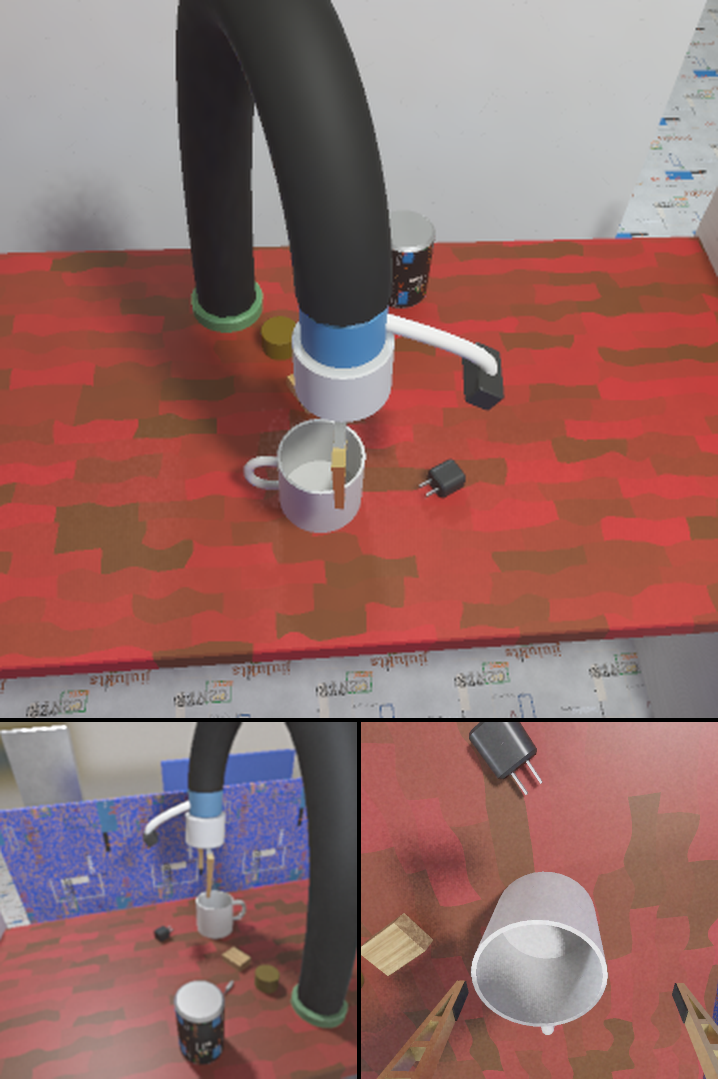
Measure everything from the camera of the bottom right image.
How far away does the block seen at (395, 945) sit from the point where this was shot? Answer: That's 27.2 centimetres.
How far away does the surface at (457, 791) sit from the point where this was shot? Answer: That's 23.2 centimetres.
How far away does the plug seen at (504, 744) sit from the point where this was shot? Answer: That's 19.0 centimetres.
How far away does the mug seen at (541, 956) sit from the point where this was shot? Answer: That's 28.5 centimetres.
